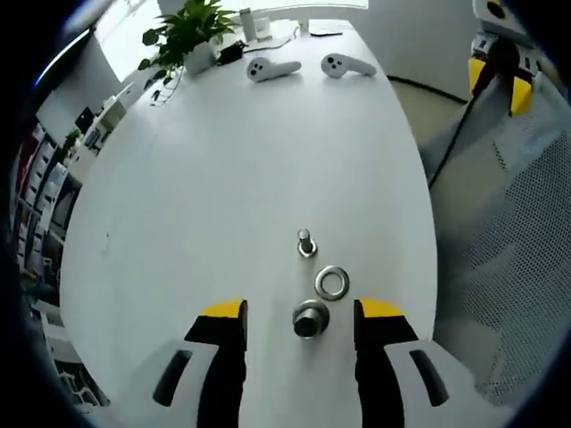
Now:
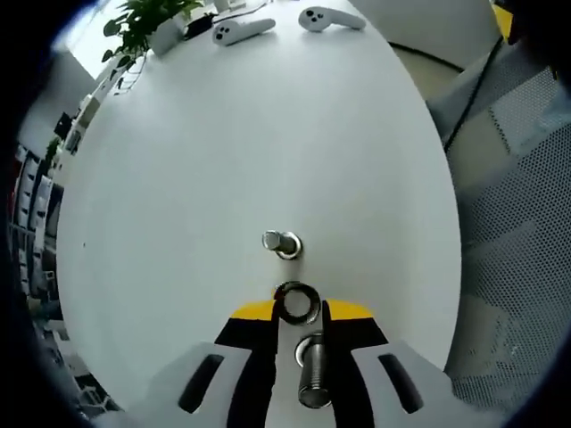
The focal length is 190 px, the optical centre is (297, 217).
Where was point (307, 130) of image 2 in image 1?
[322, 165]
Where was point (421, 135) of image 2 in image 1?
[410, 171]
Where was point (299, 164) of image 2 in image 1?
[315, 190]
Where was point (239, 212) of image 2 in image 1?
[267, 221]
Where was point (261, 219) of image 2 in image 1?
[284, 227]
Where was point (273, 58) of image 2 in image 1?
[297, 98]
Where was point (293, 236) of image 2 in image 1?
[308, 240]
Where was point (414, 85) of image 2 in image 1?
[410, 128]
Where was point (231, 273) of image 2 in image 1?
[256, 266]
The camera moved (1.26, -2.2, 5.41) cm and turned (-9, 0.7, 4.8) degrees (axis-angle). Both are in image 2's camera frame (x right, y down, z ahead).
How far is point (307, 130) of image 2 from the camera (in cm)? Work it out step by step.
Match in image 1: (322, 165)
Lens distortion: too large to triangulate
Depth ~ 17.0 cm
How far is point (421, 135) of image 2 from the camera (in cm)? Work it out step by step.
Match in image 1: (410, 171)
Lens distortion: too large to triangulate
Depth ~ 15.6 cm
